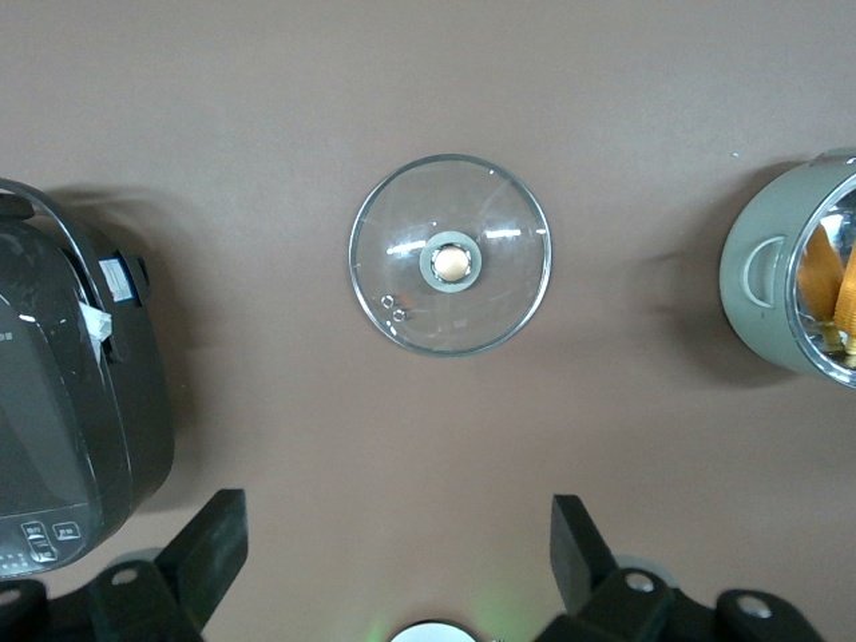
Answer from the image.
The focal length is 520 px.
distance camera to the lid:
58.1 centimetres
the lid width (real):
24.2 centimetres
sensor-to-corn distance:
56.8 centimetres
